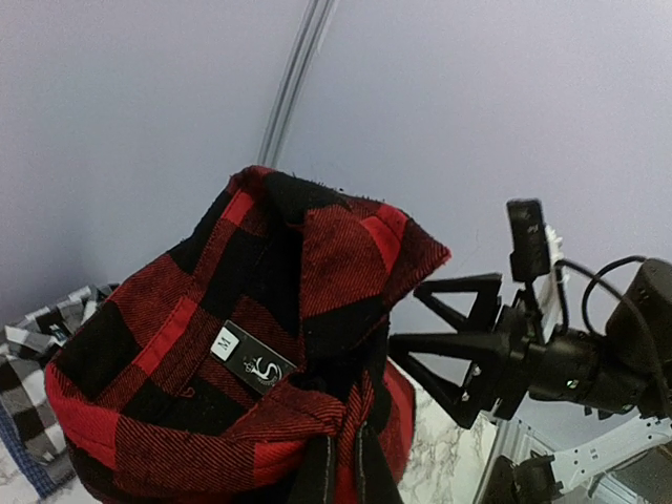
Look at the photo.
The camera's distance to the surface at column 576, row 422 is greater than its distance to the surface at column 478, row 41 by 0.128m.
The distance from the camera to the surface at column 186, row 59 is 0.427m.
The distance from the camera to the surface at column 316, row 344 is 0.105m.
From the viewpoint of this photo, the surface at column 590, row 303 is 0.502m away.
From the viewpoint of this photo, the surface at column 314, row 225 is 0.120m away.
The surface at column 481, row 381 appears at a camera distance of 0.196m.
